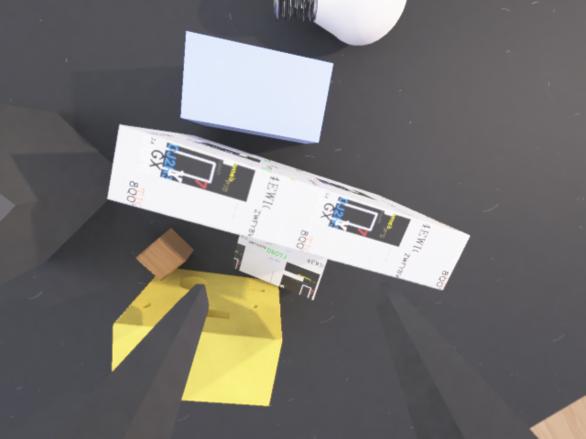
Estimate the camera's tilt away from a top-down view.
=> ~16 degrees
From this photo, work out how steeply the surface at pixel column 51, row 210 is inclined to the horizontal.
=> ~90 degrees
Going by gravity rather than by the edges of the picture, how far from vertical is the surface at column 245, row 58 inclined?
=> ~90 degrees
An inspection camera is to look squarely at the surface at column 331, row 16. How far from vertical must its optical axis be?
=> ~63 degrees
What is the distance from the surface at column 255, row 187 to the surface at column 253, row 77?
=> ~3.0 inches
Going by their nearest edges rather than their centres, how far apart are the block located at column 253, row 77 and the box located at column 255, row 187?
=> ~0.4 inches
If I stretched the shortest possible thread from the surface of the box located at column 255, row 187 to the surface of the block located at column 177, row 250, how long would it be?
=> ~1.9 inches
